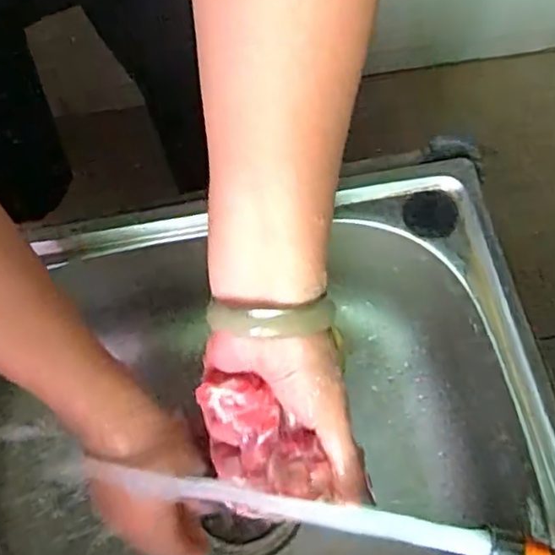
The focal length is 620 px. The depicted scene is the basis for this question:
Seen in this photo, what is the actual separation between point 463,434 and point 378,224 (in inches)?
7.07

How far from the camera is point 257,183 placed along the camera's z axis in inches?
11.78

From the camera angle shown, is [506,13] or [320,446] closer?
[320,446]

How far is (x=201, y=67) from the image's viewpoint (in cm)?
30.3

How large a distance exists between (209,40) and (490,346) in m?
0.26

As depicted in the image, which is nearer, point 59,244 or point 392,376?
point 59,244

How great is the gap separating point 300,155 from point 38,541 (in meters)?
0.37

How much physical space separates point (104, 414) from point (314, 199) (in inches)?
6.78

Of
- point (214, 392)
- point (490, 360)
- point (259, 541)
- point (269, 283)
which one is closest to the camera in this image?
point (269, 283)

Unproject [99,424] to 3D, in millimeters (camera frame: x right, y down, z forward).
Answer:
(-102, 84, 352)

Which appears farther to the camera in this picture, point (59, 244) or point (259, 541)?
point (259, 541)

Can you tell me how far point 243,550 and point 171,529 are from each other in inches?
4.60

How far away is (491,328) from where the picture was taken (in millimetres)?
408

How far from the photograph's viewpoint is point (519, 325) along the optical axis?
1.315 ft

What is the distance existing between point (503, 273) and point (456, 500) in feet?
0.60

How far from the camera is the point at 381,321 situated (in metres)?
0.54

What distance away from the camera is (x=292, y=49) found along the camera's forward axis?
269 millimetres

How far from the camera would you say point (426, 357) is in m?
0.52

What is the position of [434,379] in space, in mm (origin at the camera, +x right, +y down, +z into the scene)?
(131, 85, 512)

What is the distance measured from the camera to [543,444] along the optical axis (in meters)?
0.37

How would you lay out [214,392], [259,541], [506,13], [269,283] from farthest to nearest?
[506,13], [259,541], [214,392], [269,283]

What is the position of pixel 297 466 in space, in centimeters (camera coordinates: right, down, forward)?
(1.1, 10.6, 34.4)

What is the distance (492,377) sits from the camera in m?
0.41
